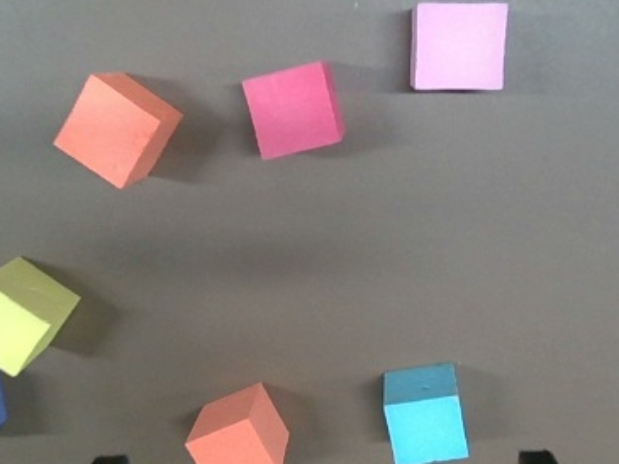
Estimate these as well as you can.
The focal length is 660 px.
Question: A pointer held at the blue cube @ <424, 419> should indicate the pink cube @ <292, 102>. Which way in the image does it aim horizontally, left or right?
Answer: left

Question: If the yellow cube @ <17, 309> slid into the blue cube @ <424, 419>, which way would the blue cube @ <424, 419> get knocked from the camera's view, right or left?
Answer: right

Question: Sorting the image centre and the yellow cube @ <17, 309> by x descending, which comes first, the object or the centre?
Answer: the centre

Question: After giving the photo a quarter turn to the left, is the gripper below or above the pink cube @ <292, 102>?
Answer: above

